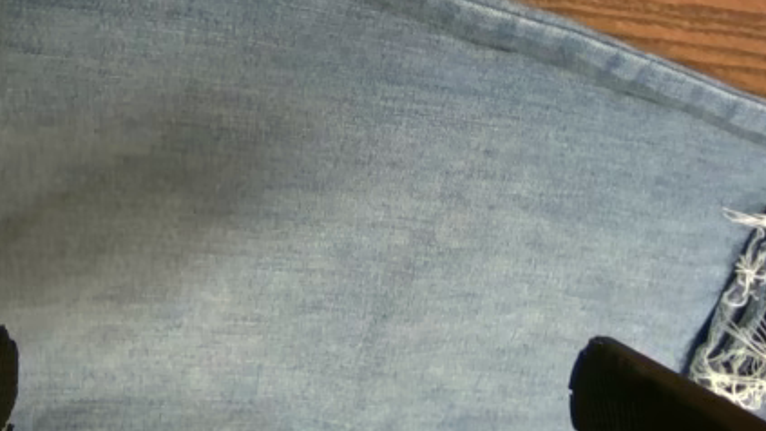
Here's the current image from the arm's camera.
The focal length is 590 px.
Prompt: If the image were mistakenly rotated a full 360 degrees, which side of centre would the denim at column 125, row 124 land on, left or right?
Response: left

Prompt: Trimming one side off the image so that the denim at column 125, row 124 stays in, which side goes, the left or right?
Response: right

